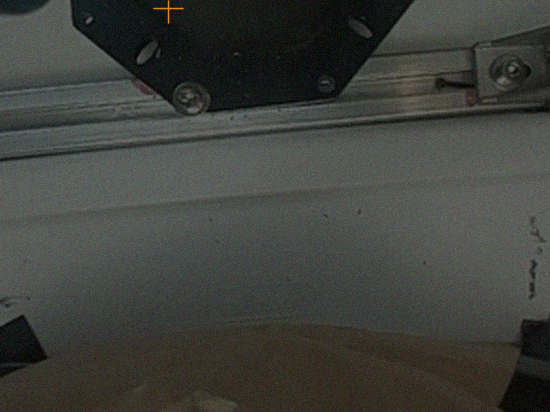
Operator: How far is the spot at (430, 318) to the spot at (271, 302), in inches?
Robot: Between the spot at (430, 318) and the spot at (271, 302), the distance is 2.8 inches.
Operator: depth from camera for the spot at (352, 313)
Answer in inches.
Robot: The image puts the spot at (352, 313) at a depth of 10.8 inches.
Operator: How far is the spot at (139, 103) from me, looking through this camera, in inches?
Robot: The depth of the spot at (139, 103) is 10.9 inches.
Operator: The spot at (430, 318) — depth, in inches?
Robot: In camera coordinates, the spot at (430, 318) has a depth of 10.8 inches.
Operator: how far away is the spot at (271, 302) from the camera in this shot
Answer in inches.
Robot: The spot at (271, 302) lies at roughly 10.9 inches from the camera.
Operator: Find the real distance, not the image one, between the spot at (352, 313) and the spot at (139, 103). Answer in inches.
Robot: The 3D distance between the spot at (352, 313) and the spot at (139, 103) comes to 5.1 inches.
